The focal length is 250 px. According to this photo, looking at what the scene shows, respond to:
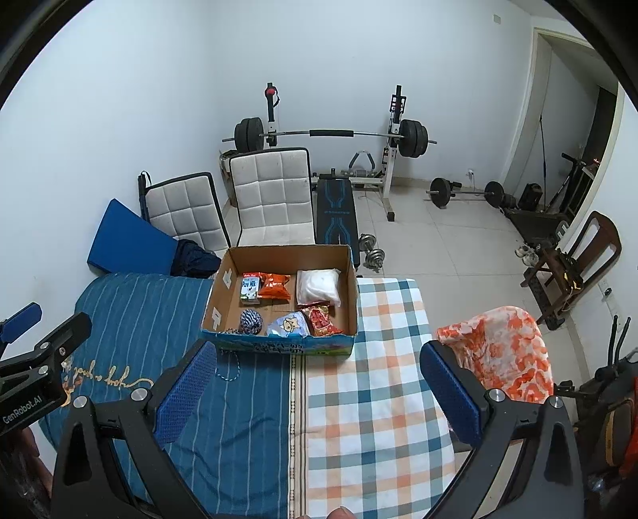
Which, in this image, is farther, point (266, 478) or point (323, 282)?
point (323, 282)

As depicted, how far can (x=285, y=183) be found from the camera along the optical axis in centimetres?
117.4

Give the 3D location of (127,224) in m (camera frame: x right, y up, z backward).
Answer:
(-0.816, 0.203, -0.810)

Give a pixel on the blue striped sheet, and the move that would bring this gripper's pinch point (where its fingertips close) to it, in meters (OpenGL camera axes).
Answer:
(152, 316), offset (-0.496, -0.099, -0.482)

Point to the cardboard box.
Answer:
(278, 335)

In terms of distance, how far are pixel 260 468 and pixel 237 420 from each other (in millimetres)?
124

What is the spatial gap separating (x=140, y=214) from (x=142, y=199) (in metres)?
0.076

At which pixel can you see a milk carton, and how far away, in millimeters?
[249, 288], 640 millimeters

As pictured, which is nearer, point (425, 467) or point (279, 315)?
point (425, 467)

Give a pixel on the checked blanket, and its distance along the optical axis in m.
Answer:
(371, 383), 0.509 m

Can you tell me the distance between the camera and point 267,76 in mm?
1514

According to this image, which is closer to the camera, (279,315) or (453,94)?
(279,315)

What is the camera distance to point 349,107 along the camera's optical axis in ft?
5.783

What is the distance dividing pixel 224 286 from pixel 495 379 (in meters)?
0.799

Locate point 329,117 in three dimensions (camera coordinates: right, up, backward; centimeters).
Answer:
(11.4, 133.4, -183.4)

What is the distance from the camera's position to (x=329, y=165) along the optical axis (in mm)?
2161

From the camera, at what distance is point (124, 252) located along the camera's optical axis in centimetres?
79.3

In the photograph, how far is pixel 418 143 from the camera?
5.146 ft

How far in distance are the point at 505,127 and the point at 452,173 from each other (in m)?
0.883

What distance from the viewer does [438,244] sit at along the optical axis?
184.3 centimetres

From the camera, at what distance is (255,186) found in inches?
46.09
